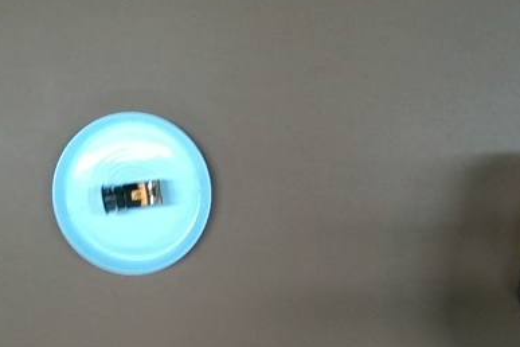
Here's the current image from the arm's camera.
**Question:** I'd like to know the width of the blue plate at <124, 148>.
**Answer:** I'd put it at 7.2 inches.

